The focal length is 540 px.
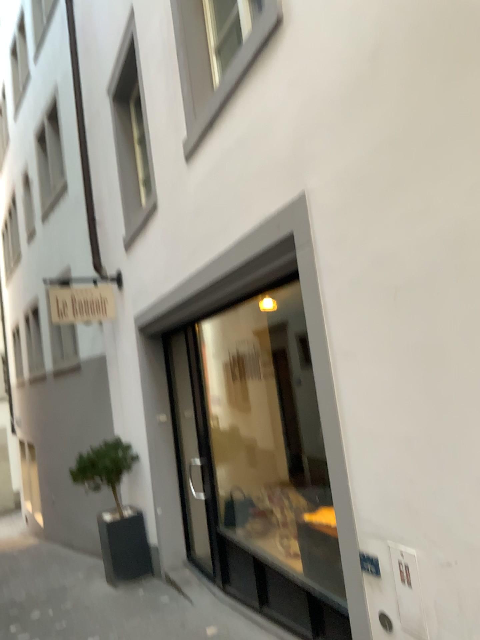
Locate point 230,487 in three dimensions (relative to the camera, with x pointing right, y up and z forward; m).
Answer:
(-0.08, -1.51, 4.66)

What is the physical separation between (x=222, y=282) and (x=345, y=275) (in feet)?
4.60

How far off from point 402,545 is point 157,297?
3.08m

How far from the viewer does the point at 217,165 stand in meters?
3.27

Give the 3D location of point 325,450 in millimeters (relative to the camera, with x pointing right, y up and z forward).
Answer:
(374, -595, 2332)

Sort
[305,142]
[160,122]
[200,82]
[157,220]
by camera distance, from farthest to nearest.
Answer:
1. [157,220]
2. [160,122]
3. [200,82]
4. [305,142]

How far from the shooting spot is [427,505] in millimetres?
1774

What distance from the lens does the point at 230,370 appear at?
189 inches

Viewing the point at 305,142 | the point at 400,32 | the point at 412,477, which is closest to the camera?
the point at 400,32

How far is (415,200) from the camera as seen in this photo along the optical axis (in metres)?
1.72

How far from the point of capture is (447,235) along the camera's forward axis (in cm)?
161

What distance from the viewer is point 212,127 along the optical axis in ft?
10.9

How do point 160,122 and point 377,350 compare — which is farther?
point 160,122

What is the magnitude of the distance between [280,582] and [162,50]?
3868 millimetres

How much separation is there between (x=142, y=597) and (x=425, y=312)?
422 centimetres

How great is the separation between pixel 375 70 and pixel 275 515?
11.9ft

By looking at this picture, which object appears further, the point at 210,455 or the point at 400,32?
the point at 210,455

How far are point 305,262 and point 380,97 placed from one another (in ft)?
2.55

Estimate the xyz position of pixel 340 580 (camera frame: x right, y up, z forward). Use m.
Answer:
(0.55, -1.45, 2.92)

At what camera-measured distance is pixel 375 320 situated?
1956 mm

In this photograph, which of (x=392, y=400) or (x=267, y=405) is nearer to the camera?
(x=392, y=400)

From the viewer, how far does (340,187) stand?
6.82 ft

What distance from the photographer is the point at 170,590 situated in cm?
487
